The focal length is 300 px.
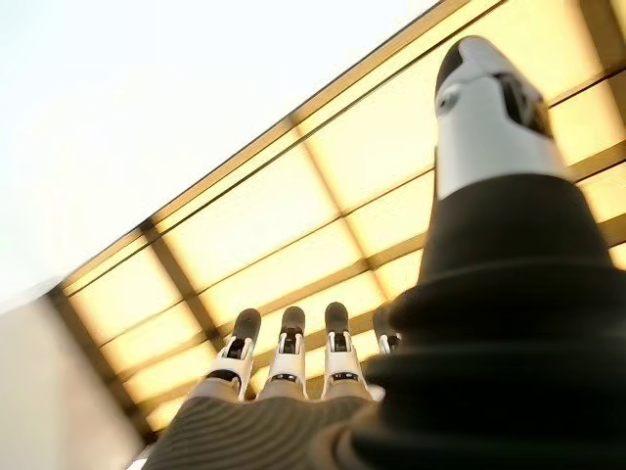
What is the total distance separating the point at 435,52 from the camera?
23.74 inches

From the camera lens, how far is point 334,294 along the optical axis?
0.804 metres

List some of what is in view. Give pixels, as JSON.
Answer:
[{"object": "yellow window panels", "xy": [293, 225]}]

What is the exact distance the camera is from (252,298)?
849mm
